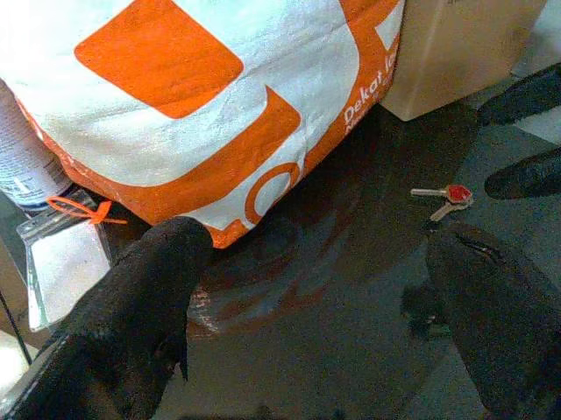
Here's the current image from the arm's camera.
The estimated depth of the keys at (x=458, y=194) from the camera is 32.2 centimeters.
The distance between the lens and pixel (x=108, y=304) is 6.2 centimeters.
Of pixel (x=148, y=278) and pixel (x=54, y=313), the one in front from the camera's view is pixel (x=148, y=278).
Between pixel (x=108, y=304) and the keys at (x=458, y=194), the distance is 32.3 centimeters.
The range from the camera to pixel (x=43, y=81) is 17.0 centimeters.
